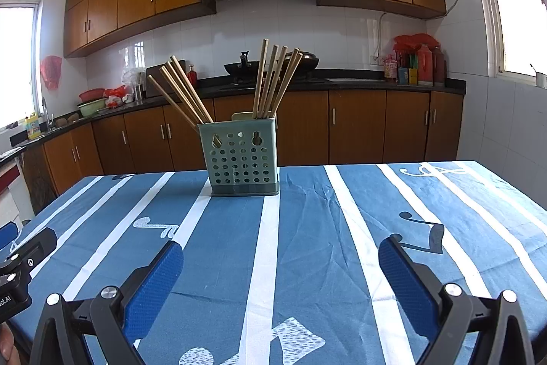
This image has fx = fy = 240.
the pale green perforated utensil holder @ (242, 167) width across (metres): 0.130
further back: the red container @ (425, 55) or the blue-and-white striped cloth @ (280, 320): red container
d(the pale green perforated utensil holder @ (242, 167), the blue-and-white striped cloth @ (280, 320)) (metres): 0.275
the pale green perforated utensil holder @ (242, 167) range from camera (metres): 0.417
